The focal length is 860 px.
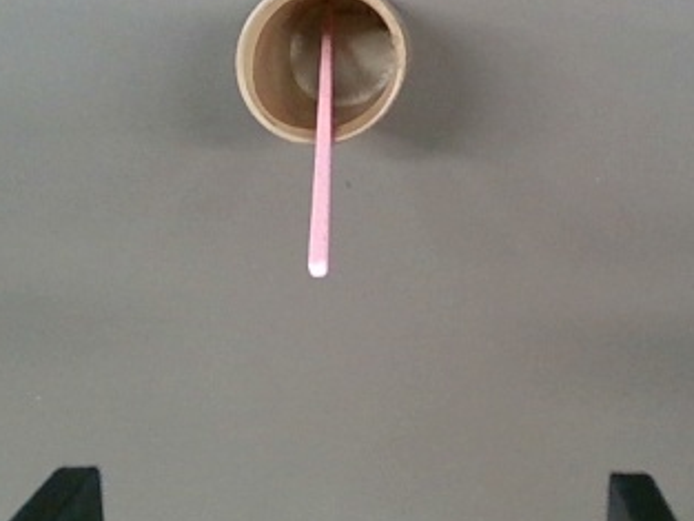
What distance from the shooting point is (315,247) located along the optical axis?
0.352 meters

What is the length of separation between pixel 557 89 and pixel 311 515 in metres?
0.339

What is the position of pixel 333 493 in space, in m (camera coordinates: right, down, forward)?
(-0.008, 0.161, 0.616)

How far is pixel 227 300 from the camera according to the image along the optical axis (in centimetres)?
58.4

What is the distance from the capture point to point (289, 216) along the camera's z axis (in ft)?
1.845

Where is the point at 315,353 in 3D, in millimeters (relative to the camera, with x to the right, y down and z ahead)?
(-20, 61, 588)

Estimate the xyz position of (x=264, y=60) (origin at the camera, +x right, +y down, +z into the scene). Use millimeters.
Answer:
(-42, -104, 444)

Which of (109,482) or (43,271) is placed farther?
(109,482)

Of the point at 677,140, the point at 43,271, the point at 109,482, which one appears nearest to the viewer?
the point at 677,140

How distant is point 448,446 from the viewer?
0.597 m

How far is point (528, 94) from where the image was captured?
0.523 metres

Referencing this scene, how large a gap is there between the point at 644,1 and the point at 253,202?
276 mm

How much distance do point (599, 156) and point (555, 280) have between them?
0.283 feet

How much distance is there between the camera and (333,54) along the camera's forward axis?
0.518 metres

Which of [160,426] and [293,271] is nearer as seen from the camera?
[293,271]

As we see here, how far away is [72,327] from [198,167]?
143 millimetres

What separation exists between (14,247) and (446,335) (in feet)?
0.961

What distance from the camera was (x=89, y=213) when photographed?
0.577 meters

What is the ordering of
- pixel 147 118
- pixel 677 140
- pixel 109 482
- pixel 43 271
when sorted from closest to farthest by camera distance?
pixel 677 140 < pixel 147 118 < pixel 43 271 < pixel 109 482

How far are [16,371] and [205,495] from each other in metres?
0.155

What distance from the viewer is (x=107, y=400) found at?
61.4 centimetres

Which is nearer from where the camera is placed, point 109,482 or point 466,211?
point 466,211

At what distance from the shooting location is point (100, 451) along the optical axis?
62.6 centimetres
